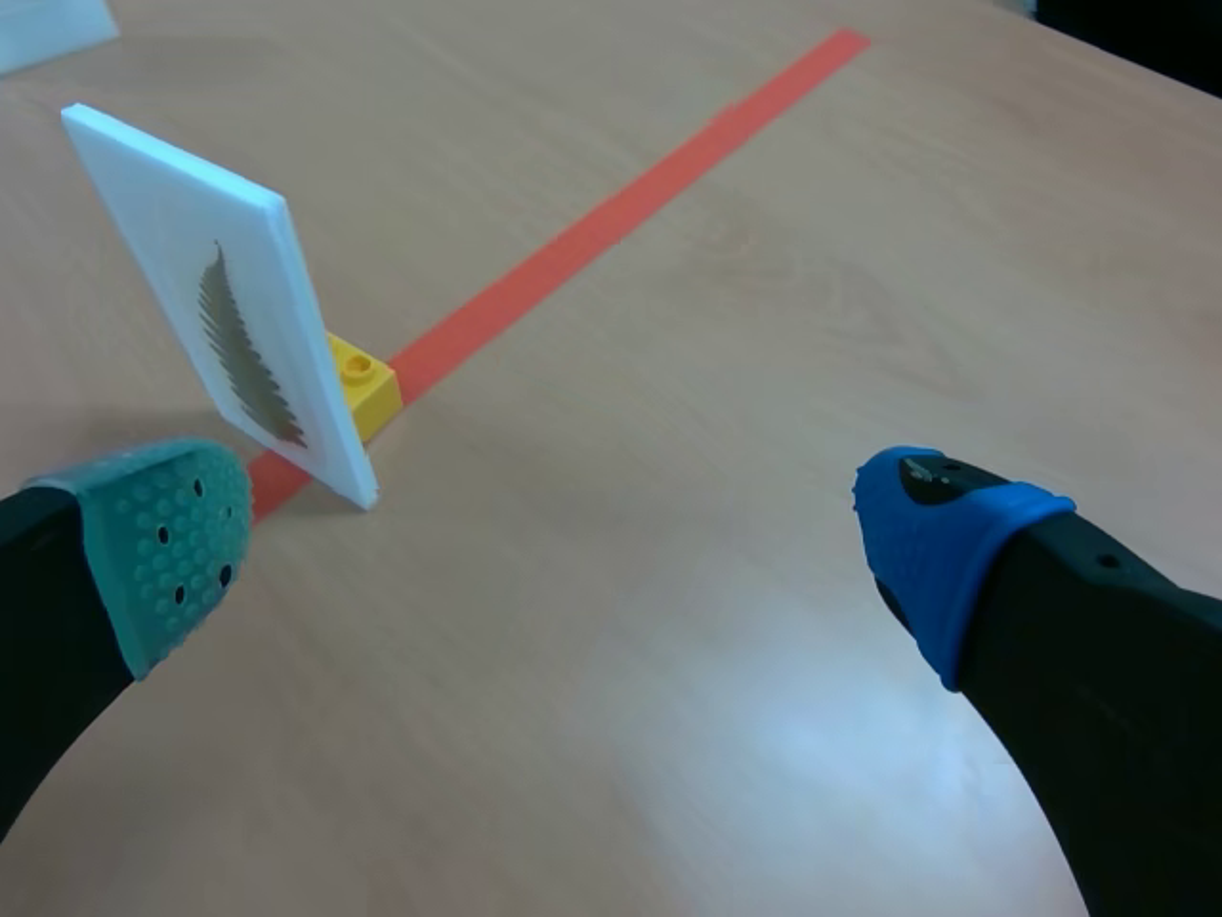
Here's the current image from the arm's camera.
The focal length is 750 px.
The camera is 215 mm above the table.
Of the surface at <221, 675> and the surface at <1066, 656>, the surface at <221, 675> is lower.
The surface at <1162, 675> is 155 mm above the table.
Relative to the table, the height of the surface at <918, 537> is 130 mm.
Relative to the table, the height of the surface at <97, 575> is 130 mm.
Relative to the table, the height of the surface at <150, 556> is 125 mm.
